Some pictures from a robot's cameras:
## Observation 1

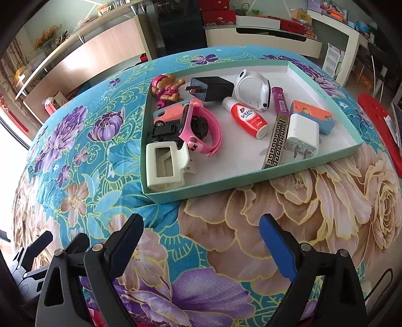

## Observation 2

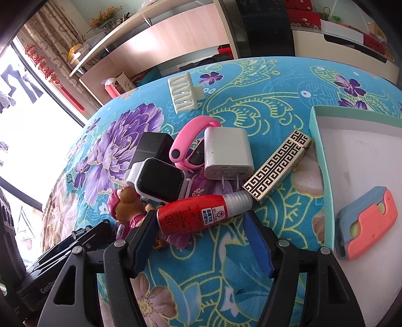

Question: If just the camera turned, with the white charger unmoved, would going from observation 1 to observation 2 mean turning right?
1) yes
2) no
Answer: 1)

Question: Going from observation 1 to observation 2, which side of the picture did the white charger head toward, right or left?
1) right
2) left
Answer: 2)

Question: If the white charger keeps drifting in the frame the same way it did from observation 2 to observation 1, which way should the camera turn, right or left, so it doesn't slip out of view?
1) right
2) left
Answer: 1)

